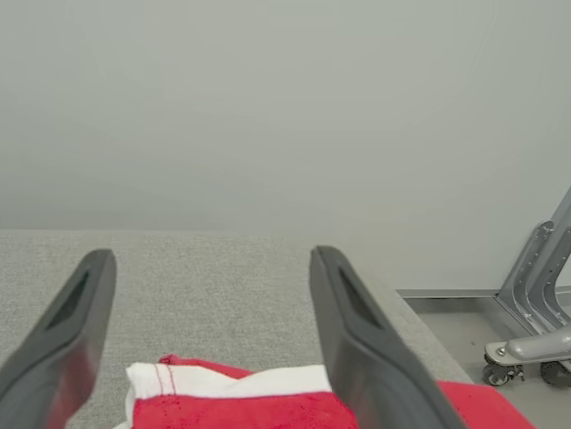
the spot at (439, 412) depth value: 7.2 cm
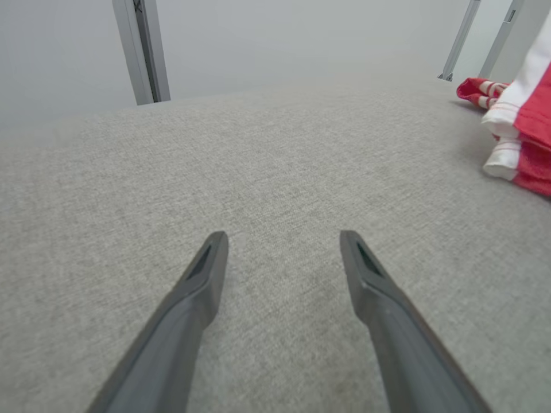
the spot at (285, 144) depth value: 19.9 cm
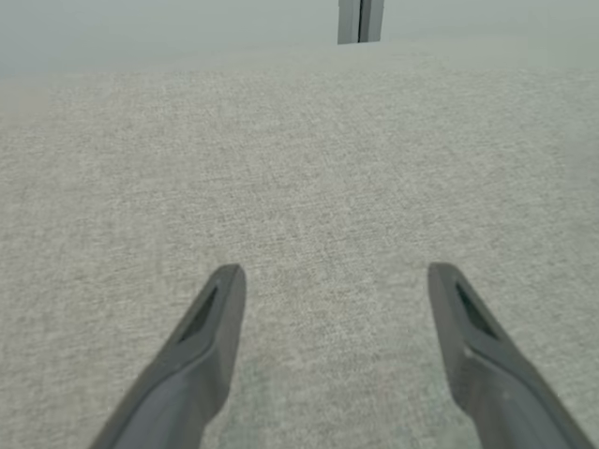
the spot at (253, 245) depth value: 16.0 cm
